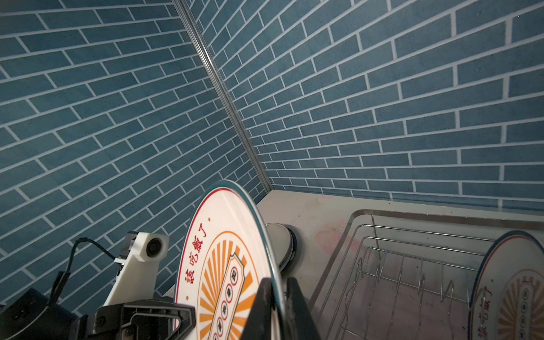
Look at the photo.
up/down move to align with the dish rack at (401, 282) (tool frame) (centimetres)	down by 25.1
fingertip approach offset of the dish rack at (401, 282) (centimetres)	18.4
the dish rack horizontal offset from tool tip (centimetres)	right by 24.6
